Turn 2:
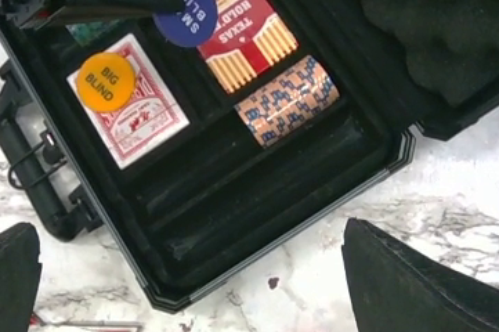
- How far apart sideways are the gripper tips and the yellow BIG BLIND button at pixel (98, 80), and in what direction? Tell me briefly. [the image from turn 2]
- It's 8.3cm left.
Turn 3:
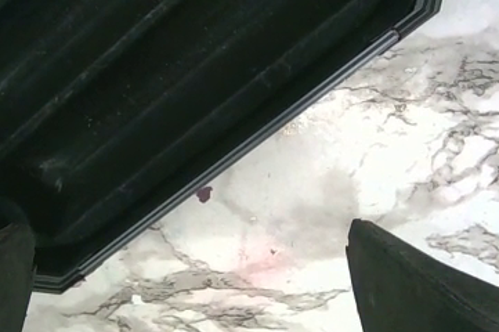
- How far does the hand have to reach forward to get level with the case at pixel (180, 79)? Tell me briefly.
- Approx. 10.6cm.
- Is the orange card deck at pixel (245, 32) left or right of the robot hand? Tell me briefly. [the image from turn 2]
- Right, as far as I can tell.
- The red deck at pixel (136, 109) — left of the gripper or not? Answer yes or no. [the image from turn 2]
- yes
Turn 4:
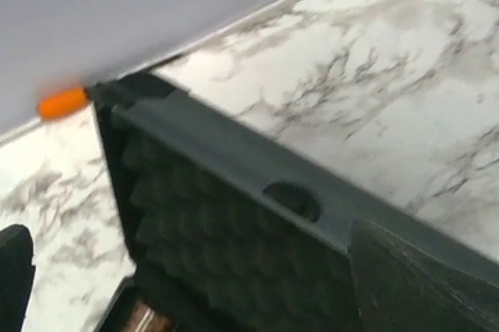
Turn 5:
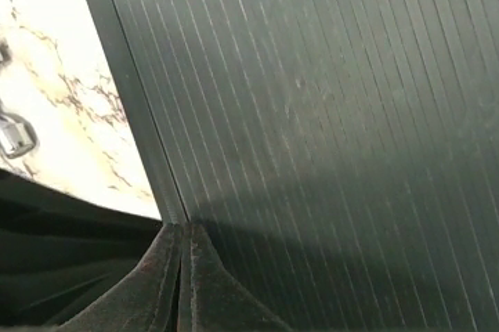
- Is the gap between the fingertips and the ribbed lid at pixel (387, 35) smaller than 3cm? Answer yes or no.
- no
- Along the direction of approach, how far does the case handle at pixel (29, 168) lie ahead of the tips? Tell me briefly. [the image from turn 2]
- Around 20.5cm forward.
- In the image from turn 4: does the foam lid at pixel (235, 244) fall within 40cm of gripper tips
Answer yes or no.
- yes
